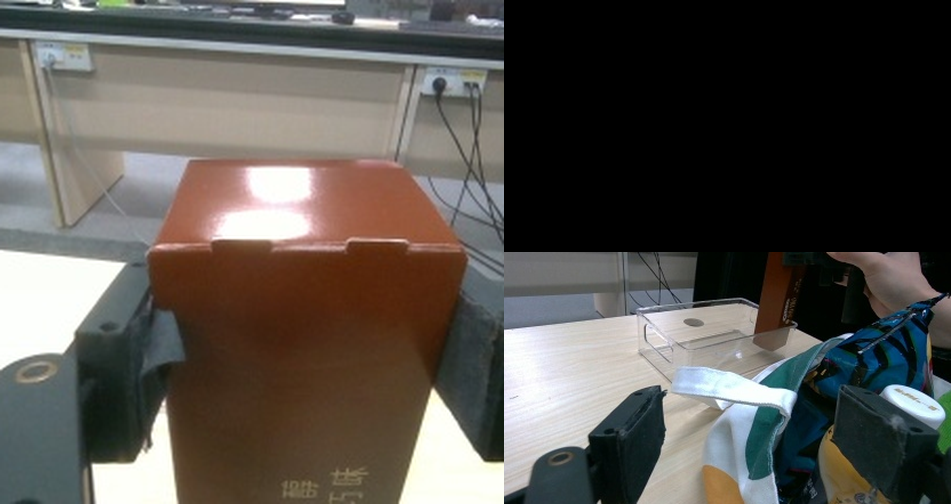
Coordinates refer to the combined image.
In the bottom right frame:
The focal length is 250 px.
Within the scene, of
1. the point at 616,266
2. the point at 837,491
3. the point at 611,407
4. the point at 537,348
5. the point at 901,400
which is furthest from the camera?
the point at 616,266

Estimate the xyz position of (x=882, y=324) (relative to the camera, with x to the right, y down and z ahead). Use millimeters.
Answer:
(119, -41, 189)

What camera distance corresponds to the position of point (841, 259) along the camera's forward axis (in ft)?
0.988

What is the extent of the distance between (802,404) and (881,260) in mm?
193

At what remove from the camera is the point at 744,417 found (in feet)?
0.676

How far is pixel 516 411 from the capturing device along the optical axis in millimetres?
277

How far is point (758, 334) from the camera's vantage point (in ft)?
1.299

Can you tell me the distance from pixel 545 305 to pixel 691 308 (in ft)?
6.886

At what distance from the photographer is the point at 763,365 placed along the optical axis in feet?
1.540

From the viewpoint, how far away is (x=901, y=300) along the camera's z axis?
29.3cm

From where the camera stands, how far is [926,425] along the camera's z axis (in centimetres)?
6.7

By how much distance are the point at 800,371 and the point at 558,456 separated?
178 mm

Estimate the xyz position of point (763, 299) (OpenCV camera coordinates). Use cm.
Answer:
(6.5, -14.0, 44.2)

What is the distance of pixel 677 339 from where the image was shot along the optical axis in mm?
498

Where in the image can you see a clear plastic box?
(717,330)

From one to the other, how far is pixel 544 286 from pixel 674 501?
1.552 m

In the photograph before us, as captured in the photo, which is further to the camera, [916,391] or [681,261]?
[681,261]

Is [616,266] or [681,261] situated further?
[681,261]
